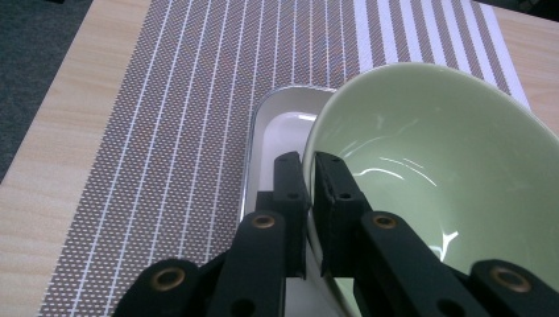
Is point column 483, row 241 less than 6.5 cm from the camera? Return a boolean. False
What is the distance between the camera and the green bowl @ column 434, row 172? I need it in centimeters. 17.7 cm.
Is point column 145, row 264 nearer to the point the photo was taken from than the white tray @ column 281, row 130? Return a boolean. True
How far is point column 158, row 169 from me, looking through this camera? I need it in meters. 0.150 m, roughly.
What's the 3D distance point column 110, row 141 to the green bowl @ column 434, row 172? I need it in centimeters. It's about 18.8 cm.
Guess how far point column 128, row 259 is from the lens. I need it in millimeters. 131 mm, roughly.
